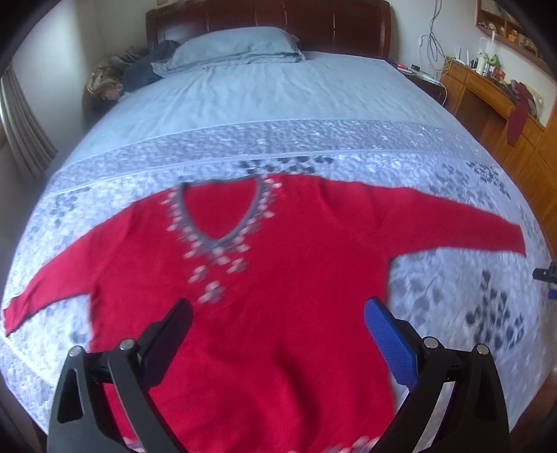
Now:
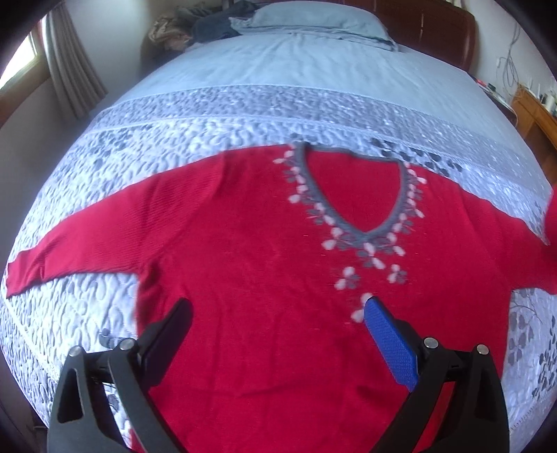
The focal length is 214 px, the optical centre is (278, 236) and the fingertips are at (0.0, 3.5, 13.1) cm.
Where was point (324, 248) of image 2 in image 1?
[185, 257]
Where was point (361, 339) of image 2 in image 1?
[206, 313]
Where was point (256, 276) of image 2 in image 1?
[147, 281]
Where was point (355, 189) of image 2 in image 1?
[215, 209]
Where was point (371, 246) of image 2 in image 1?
[221, 248]
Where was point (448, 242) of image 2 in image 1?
[295, 230]
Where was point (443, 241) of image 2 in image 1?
[289, 230]
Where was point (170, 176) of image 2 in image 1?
[102, 227]
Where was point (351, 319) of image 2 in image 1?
[198, 300]
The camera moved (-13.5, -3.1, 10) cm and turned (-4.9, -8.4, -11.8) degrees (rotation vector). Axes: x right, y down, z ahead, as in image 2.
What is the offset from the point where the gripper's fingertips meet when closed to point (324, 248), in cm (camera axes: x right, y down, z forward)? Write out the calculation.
Match in image 1: (185, 257)
Lens distortion: too large to triangulate
Depth: about 20.4 cm
Right of the camera = (x - centre x) * depth / focal length = (324 - 278) * 20.4 / 214 = 4.4 cm
Down from the camera = (y - centre y) * depth / focal length = (248 - 236) * 20.4 / 214 = 1.1 cm
Offset = (right, down, depth) - fingertips = (4.4, 1.1, 20.4) - (0.0, 3.5, 13.1) = (4.4, -2.4, 7.3) cm
Is that point where the fingertips would close? no
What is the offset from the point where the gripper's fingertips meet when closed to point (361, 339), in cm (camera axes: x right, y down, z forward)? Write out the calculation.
Match in image 1: (206, 313)
Lens distortion: too large to triangulate
Depth: about 15.9 cm
Right of the camera: about 7.1 cm
Down from the camera: about 8.8 cm
Offset = (right, down, depth) - fingertips = (7.1, 8.8, 15.9) - (0.0, 3.5, 13.1) = (7.1, 5.3, 2.8) cm
Is that point where the fingertips would close? no
